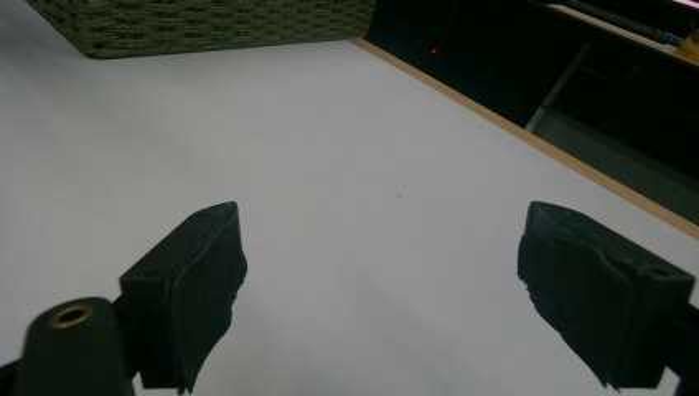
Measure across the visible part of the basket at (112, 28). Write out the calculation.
True span ~ 37.2 cm
Edges: (56, 28), (366, 28)
Span in the image = 366 - 56 = 310 px
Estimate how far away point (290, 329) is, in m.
0.166
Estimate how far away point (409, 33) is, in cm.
156.7
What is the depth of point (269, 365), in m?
0.151
